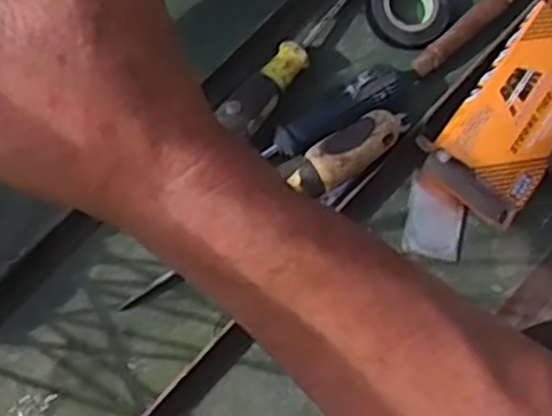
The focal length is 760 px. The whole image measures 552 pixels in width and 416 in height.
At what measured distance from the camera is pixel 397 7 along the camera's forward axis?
549 millimetres

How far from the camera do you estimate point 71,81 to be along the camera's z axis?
0.193 m

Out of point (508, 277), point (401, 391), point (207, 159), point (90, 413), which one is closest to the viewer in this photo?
point (207, 159)

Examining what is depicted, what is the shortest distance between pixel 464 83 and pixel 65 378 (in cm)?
33.0

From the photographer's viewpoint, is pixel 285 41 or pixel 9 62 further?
pixel 285 41

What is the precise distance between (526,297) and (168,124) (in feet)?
1.284

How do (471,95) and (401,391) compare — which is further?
(471,95)

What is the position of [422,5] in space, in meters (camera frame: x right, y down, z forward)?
(0.105, -0.145, 0.532)

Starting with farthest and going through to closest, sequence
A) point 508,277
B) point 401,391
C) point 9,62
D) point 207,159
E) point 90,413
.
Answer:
1. point 508,277
2. point 90,413
3. point 401,391
4. point 207,159
5. point 9,62

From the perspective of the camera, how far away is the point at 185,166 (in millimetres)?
209

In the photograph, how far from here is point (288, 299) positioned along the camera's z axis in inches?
8.76

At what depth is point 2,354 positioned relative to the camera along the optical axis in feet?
1.571

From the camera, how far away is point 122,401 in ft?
1.598

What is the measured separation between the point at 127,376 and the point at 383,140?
225mm

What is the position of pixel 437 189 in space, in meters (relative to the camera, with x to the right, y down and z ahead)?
(0.112, -0.013, 0.522)

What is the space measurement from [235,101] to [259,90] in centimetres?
1.8

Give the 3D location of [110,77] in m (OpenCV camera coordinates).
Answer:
(-0.043, -0.034, 0.198)

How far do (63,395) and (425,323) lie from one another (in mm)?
319

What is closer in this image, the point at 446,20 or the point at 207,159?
the point at 207,159

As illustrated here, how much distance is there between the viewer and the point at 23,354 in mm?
481

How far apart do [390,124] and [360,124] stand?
0.020 m

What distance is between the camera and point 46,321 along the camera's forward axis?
48.8cm

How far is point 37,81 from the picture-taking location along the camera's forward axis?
19.1 cm
